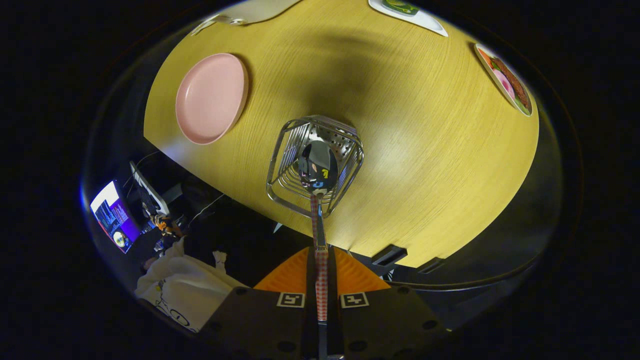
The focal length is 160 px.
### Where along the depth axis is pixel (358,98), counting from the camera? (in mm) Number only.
177

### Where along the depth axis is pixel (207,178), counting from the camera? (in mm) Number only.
321

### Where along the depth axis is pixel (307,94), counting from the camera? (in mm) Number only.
187

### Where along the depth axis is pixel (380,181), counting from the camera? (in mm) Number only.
229

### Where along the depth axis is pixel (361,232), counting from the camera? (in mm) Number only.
291

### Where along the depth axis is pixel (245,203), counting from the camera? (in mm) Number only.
328

